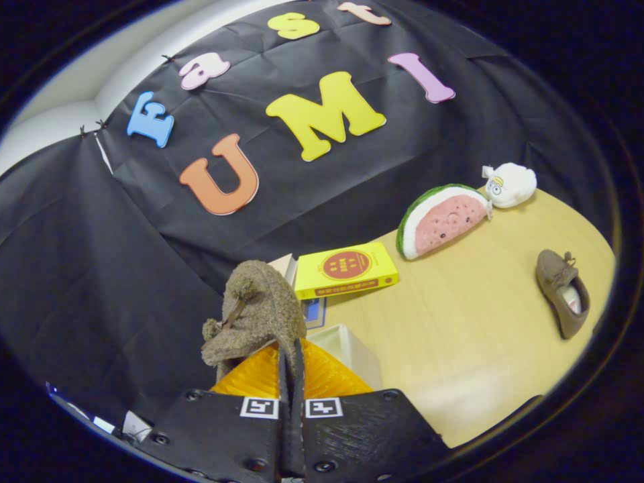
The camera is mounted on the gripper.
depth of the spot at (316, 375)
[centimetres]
About 9.3 centimetres
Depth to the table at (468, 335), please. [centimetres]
About 30.2 centimetres
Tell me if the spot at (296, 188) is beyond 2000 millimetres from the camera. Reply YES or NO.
NO
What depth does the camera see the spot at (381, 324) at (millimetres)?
About 449 millimetres
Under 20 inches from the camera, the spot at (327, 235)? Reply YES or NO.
NO
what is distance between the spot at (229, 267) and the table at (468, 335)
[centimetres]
About 99.4 centimetres
